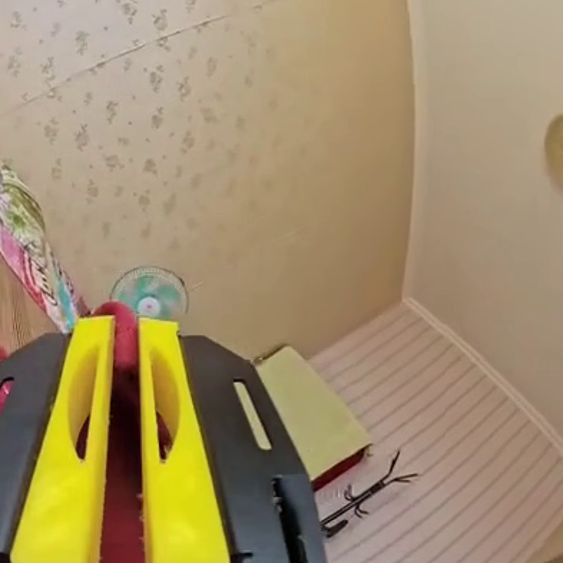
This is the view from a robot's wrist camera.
- camera depth of the papered wall located at 182,56: 1.58 meters
- the spot at 404,467 range from camera: 2.57 meters
- the spot at 261,557 or the spot at 380,271 farther away: The spot at 380,271
- the spot at 141,271 vs the spot at 404,509 nearer: The spot at 141,271
- distance camera to the spot at 255,69: 1.80 meters
- distance from camera to the spot at 145,264: 1.98 meters
- direct distance the papered wall located at 182,56–the spot at 404,509: 2.80 meters
